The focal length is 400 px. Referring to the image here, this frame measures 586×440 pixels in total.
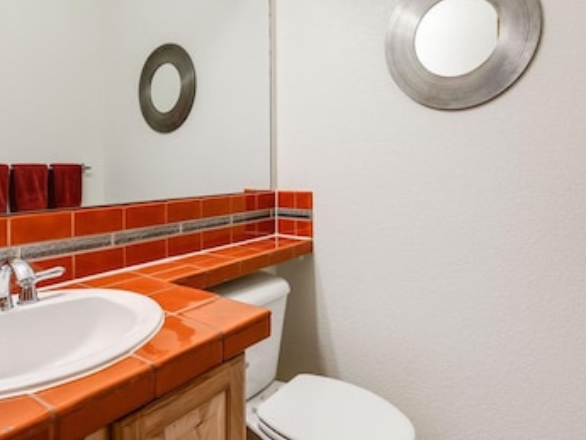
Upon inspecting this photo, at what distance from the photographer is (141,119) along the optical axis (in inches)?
48.2

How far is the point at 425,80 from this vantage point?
126 centimetres

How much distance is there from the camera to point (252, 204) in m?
1.60

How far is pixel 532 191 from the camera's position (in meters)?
1.18

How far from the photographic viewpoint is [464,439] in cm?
140

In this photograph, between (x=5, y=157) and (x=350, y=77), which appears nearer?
(x=5, y=157)

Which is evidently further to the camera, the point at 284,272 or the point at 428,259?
the point at 284,272

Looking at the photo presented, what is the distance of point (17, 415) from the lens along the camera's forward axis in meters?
0.50

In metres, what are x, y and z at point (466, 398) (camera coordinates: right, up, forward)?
(0.54, -0.54, 1.38)

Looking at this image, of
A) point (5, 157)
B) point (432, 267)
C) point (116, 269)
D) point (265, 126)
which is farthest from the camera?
point (265, 126)

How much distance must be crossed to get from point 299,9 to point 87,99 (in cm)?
88

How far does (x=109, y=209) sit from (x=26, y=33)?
19.5 inches

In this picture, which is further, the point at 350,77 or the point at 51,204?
the point at 350,77

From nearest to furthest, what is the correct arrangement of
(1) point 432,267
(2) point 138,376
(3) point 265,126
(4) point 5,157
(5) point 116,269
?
(2) point 138,376
(4) point 5,157
(5) point 116,269
(1) point 432,267
(3) point 265,126

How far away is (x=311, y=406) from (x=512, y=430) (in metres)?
0.62

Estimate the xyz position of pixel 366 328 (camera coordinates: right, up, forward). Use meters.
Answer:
(0.26, -0.37, 1.53)

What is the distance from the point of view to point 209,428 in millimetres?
783

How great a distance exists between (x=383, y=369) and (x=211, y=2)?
58.3 inches

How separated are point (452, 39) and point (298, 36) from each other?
1.93 feet

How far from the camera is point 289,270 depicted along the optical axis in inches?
65.9

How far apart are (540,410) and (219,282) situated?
998mm

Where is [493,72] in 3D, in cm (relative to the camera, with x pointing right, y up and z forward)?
(59, 45, 116)

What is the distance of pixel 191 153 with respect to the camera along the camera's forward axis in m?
1.41
